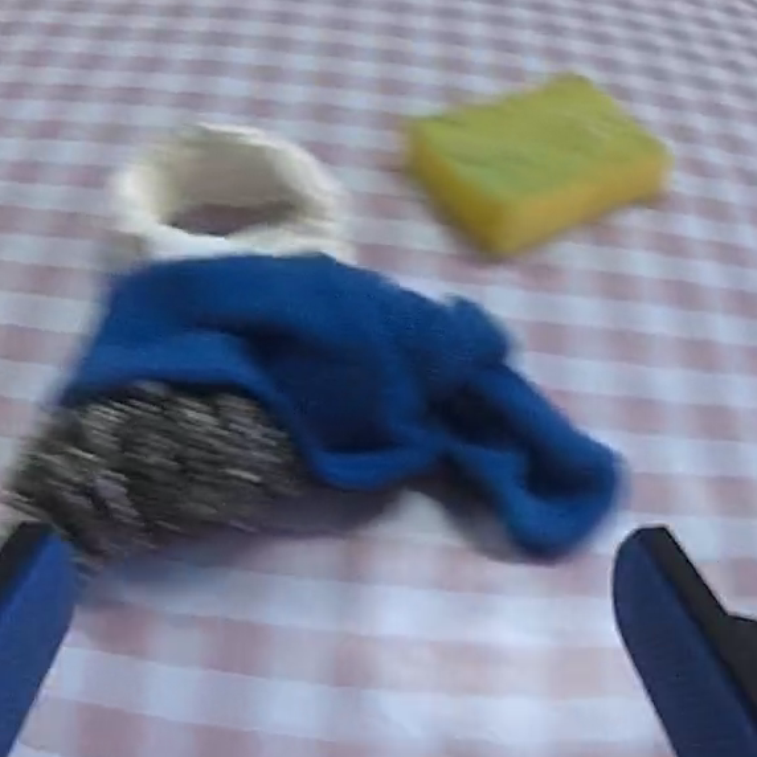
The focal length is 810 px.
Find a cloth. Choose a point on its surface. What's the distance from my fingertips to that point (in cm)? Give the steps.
Where the fingertips would meet: at (331, 534), depth ≈ 13.1 cm
Cloth: at (391, 383), depth ≈ 20.8 cm
Forward = object depth - fingertip depth = 20.8 - 13.1 = 7.7 cm
Right of the fingertips ≈ 1.5 cm
Down from the fingertips ≈ -1.9 cm
Total distance = √(forward² + right² + down²) = √(7.7² + 1.5² + (-1.9)²) = 8.1 cm
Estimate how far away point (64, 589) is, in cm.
11.0
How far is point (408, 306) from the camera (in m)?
0.216
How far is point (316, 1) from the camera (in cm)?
42.2
